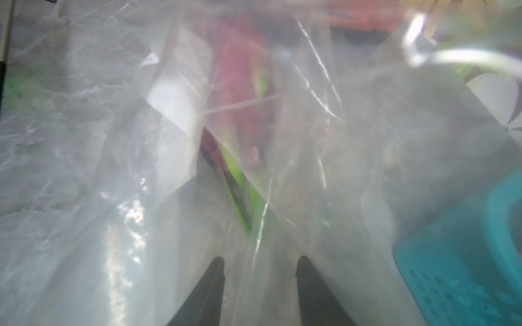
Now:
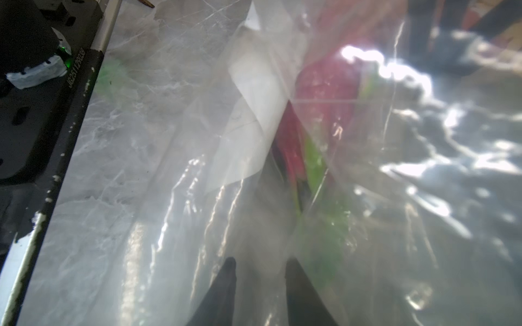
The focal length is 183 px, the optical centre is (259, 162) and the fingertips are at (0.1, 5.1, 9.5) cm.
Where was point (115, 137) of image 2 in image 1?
[36, 150]
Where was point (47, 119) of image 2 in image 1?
out of view
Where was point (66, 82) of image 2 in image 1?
out of view
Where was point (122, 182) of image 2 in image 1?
[52, 191]
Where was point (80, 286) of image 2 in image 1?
[27, 282]
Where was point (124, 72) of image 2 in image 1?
[34, 83]
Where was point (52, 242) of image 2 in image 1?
out of view
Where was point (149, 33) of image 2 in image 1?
[56, 35]
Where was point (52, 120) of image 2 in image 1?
out of view
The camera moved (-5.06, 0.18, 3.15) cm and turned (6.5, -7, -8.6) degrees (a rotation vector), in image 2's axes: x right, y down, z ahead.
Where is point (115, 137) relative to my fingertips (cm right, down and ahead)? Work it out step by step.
Same point in image 1: (36, 150)
Lens distortion: small
Without the rotation = (36, 150) rotated by (-6.5, 7, 8.6) degrees = (88, 144)
Parallax in x = 88 - 115 = -27 px
Pixels from centre = 88 - 259 = -171 px
Depth = (focal length × move right - pixels from centre × move ahead) / parallax = (183 × (-5.06) - (-171) × 3.15) / (-27) = (-925.98 - (-538.65)) / (-27) = -387.33 / (-27) = 14.3 cm
Right of the camera ≈ -11.3 cm
Down from the camera ≈ -1.8 cm
Offset = (right, down, depth) - fingertips = (-11.3, -1.8, 14.3) - (0.1, 5.1, 9.5) = (-11.4, -6.9, 4.8) cm
If I closed now, would that point be between the fingertips? no
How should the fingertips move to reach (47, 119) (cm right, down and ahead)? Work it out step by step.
Same point in image 1: out of view, so can't triangulate
Depth by eye ≈ 13.1 cm
Right of the camera ≈ -15.3 cm
Down from the camera ≈ -2.9 cm
Offset = (right, down, depth) - fingertips = (-15.3, -2.9, 13.1) - (0.1, 5.1, 9.5) = (-15.4, -8.0, 3.6) cm
If I closed now, would that point be between the fingertips? no
